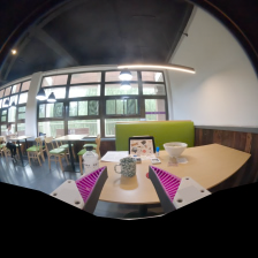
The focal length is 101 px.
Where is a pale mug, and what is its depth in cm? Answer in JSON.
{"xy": [126, 168], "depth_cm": 49.3}
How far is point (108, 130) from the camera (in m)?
2.981
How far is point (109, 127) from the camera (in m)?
2.979
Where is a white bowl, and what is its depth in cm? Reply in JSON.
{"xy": [175, 150], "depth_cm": 67.8}
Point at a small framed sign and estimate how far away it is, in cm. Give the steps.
Pixel: (141, 145)
Edge pixels: (129, 146), (155, 146)
Span in pixels = 155 - 129 = 26 px
Real span ≈ 23.4 cm
Depth = focal length × real span / span in pixels = 101 × 23.4 / 26 = 90.9 cm
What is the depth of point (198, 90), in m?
1.363
